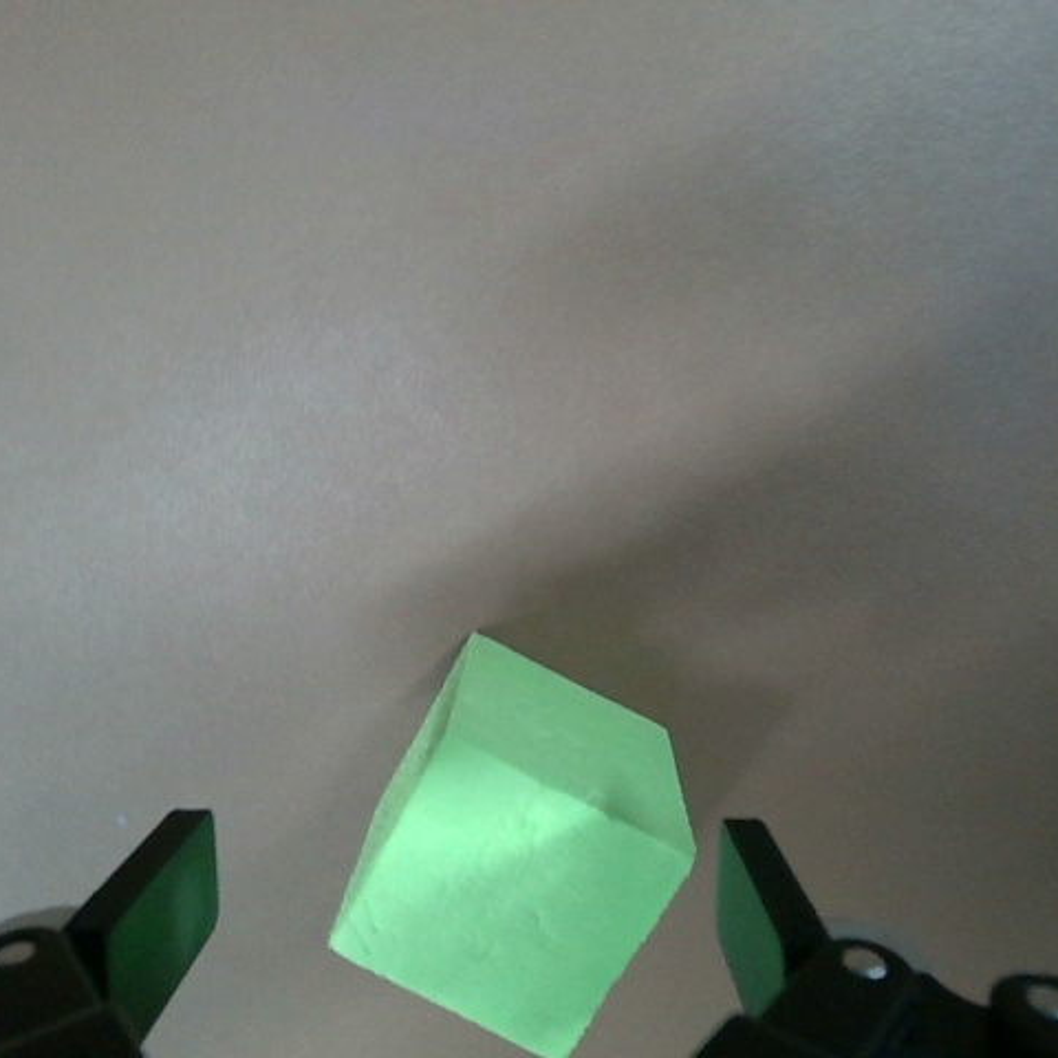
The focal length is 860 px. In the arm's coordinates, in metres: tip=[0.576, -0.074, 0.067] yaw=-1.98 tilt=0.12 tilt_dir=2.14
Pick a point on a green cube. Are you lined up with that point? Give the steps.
Green cube: at (510, 871)
Going straight down, the gripper lands at: (477, 824)
Offset right in the picture ≈ 0.006 m
Offset up in the picture ≈ -0.012 m
Picture right, in the arm's axes = (cos(yaw), sin(yaw)) = (cos(-1.98), sin(-1.98)) = (-0.398, -0.917)
Picture up, in the arm's axes = (-sin(yaw), cos(yaw)) = (0.917, -0.398)
Move = offset right × picture right + offset up × picture up = 0.006 × (-0.398, -0.917) + (-0.012) × (0.917, -0.398) = (-0.013, -0.001) m
Goal = tip + move = (0.576, -0.074) + (-0.013, -0.001) = (0.563, -0.075) m
Distance to move = √((-0.013)² + (-0.001)²) = 0.013 m
Lined up (within 0.02 m)? 0.013 < 0.02, so yes
